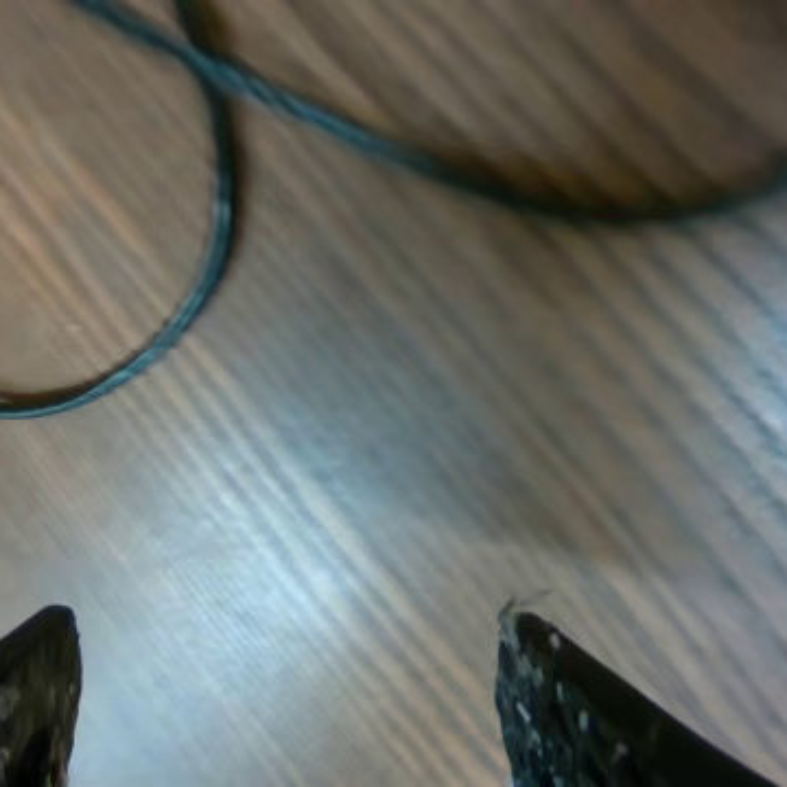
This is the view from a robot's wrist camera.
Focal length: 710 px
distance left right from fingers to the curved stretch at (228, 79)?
It comes to 14 mm left.
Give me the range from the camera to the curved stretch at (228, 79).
150 mm or so.
